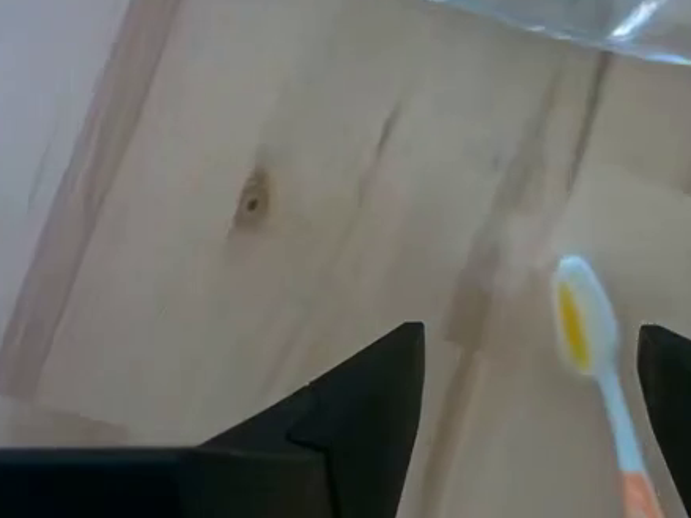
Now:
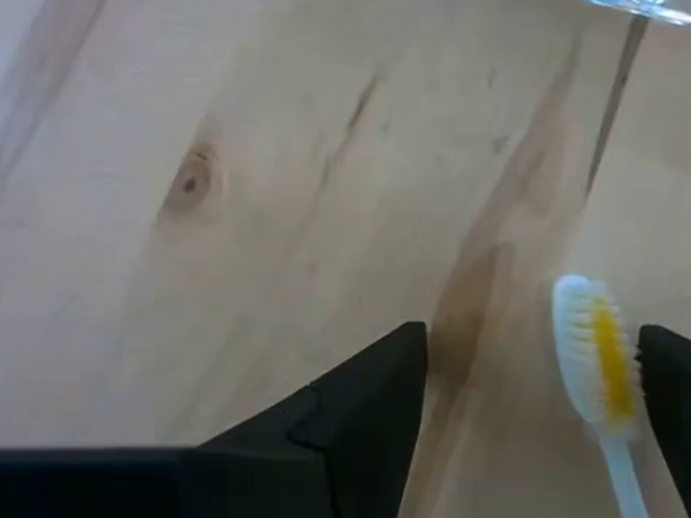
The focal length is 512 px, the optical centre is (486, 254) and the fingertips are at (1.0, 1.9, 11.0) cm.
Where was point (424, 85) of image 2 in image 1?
[435, 115]
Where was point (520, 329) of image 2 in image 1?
[521, 305]
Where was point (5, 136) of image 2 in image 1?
[98, 164]
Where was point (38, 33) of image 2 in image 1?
[113, 76]
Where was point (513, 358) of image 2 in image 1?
[516, 328]
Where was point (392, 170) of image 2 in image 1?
[415, 185]
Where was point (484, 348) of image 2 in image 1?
[492, 322]
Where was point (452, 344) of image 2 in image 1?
[466, 321]
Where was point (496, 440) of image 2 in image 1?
[507, 392]
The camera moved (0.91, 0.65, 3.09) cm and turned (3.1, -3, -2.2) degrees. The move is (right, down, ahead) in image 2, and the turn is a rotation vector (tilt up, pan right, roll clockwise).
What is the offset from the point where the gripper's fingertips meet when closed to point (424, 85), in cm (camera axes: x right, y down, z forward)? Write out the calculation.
In image 1: (435, 115)
Lens distortion: small
With the camera's turn undone = (435, 115) rotated by (-3.1, 3, 2.2) degrees = (467, 143)
Disparity in y = 143 - 85 = 58 px
Pixels from centre = 143 - 254 = -111 px
Depth = (focal length × move down - pixels from centre × move ahead) / disparity = (512 × 0.65 - (-111) × 3.09) / 58 = (332.8 - (-342.99)) / 58 = 675.79 / 58 = 11.7 cm
Right of the camera = (x - centre x) × depth / focal length = (424 - 486) × 11.7 / 512 = -1.4 cm
Down from the camera = (y - centre y) × depth / focal length = (85 - 254) × 11.7 / 512 = -3.9 cm
Offset = (right, down, depth) - fingertips = (-1.4, -3.9, 11.7) - (1.0, 1.9, 11.0) = (-2.4, -5.8, 0.7) cm
Between the fingers? no
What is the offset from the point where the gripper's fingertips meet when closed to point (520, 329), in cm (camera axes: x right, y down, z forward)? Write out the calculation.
In image 1: (521, 305)
Lens distortion: small
With the camera's turn undone = (521, 305) rotated by (-3.1, 3, 2.2) degrees = (546, 335)
Disparity in x = 546 - 520 = 26 px
Pixels from centre = 546 - 486 = 60 px
Depth = (focal length × move right - pixels from centre × move ahead) / disparity = (512 × 0.91 - 60 × 3.09) / 26 = (465.92 - 185.4) / 26 = 280.52 / 26 = 10.8 cm
Right of the camera = (x - centre x) × depth / focal length = (520 - 486) × 10.8 / 512 = 0.7 cm
Down from the camera = (y - centre y) × depth / focal length = (329 - 254) × 10.8 / 512 = 1.6 cm
Offset = (right, down, depth) - fingertips = (0.7, 1.6, 10.8) - (1.0, 1.9, 11.0) = (-0.3, -0.3, -0.2) cm
Between the fingers? yes
